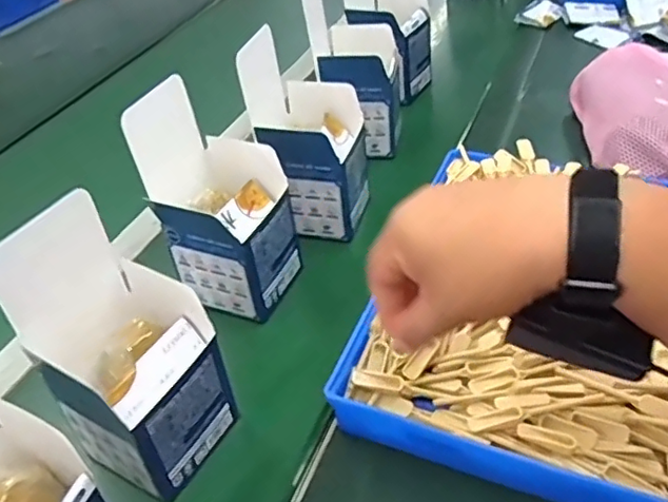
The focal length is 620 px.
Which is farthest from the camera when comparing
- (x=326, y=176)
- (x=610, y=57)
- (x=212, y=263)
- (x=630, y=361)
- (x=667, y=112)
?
(x=610, y=57)

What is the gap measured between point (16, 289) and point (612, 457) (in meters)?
0.37

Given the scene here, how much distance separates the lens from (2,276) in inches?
13.81

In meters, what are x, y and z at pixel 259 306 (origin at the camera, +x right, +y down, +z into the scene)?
(-0.063, 0.047, 0.524)

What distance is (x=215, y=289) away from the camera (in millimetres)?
528

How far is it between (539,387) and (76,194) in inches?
12.82

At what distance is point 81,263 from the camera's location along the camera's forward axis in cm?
39.4

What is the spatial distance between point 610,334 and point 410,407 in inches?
6.29

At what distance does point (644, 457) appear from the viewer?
1.246ft

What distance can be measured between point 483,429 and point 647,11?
2.446ft

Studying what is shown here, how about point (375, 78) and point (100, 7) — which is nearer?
point (375, 78)

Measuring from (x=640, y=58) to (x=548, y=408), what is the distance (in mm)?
468

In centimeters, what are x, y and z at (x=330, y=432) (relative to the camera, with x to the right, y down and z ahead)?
(-0.3, 12.7, 43.5)

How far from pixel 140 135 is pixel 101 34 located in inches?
29.48

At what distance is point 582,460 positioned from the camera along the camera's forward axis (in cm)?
37.9

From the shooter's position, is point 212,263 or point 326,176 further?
point 326,176

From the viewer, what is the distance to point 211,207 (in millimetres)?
512

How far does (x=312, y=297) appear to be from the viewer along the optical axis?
0.65m

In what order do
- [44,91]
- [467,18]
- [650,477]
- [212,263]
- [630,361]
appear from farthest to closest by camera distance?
[467,18] > [44,91] > [212,263] > [650,477] > [630,361]

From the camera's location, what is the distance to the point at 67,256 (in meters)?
0.39

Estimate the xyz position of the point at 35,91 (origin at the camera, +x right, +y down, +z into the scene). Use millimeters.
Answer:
(-446, -238, 925)

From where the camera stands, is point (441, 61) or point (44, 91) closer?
point (44, 91)

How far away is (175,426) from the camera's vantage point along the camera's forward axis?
391 mm
